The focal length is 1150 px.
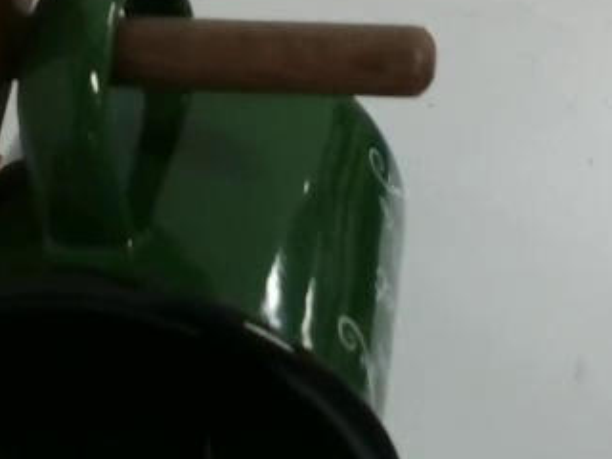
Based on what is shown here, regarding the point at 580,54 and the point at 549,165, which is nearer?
the point at 549,165

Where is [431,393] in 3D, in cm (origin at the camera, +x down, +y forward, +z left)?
(4.8, 33.9, -3.7)

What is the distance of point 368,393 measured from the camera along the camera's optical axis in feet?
0.569

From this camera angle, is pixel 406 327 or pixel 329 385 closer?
pixel 329 385

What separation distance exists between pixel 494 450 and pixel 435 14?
0.176 m

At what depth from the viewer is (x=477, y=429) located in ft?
1.112

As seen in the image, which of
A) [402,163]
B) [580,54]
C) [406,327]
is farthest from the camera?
[580,54]

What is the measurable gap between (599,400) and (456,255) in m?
0.064

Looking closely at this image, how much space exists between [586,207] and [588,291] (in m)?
0.037

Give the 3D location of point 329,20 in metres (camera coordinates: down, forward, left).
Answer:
(-0.073, 0.412, -0.008)

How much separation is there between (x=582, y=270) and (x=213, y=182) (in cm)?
24.7

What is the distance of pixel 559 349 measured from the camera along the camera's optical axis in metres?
0.371

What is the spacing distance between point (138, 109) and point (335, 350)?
0.157ft

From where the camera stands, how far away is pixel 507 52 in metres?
0.445

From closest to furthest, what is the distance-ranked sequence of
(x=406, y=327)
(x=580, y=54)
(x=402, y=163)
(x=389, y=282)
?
(x=389, y=282) → (x=406, y=327) → (x=402, y=163) → (x=580, y=54)

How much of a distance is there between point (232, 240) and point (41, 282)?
0.028 m

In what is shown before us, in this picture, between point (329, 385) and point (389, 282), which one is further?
point (389, 282)

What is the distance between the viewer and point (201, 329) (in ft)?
0.518

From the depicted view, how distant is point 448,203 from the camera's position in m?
0.386

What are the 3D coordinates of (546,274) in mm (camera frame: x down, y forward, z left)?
(15, 387, -80)

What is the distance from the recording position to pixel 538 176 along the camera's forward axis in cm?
41.2

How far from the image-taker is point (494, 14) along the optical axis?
0.453 metres

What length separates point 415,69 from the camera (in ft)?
0.511
